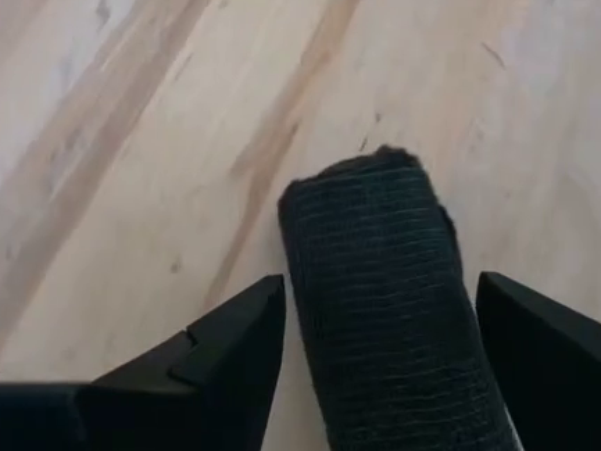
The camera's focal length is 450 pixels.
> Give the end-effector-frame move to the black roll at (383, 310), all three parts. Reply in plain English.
Head 0.0 centimetres to the right, 0.0 centimetres down and 0.8 centimetres back.
